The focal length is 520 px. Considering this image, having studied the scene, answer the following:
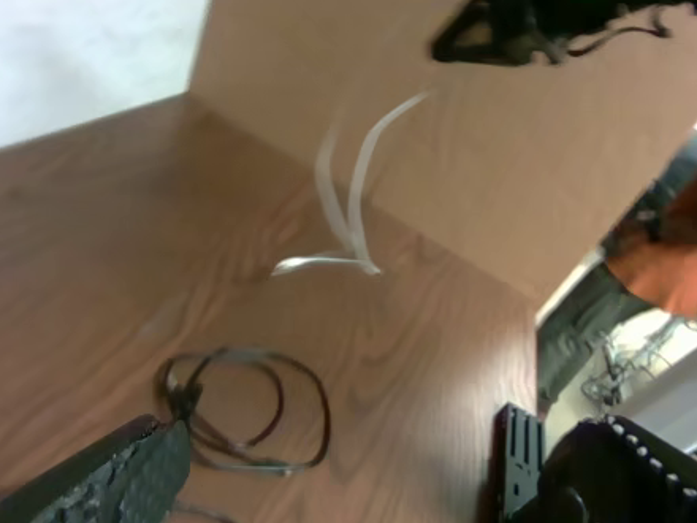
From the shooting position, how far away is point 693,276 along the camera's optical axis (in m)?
1.58

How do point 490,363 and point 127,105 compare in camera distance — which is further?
point 127,105

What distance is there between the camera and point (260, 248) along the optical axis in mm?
758

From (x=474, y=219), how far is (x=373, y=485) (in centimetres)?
57.8

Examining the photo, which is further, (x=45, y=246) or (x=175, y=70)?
(x=175, y=70)

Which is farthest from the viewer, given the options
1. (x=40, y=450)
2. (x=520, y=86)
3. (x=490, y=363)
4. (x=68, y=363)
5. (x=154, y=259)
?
(x=520, y=86)

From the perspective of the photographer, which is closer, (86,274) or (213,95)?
(86,274)

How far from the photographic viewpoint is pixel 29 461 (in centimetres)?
41.9

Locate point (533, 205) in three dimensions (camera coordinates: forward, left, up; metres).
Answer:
(0.920, -0.337, 0.103)

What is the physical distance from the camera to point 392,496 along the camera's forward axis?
0.53m

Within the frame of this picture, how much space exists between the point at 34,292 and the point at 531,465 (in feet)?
1.93

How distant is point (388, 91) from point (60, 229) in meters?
0.56

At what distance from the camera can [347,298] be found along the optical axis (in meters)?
0.76

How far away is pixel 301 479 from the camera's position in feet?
1.65

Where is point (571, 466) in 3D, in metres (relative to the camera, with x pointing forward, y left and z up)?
(0.460, -0.206, -0.190)

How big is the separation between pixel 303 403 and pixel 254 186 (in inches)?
16.93

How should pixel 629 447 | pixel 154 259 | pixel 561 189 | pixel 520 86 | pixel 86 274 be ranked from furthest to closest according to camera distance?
pixel 561 189 > pixel 520 86 > pixel 154 259 > pixel 86 274 > pixel 629 447

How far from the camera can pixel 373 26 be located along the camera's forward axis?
855 mm

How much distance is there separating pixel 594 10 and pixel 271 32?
2.226 ft

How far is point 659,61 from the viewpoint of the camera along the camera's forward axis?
75.3 cm

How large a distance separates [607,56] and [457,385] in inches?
21.88

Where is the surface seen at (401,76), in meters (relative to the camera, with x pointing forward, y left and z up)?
(0.882, -0.092, 0.317)

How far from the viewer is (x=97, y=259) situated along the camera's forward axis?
2.001 ft
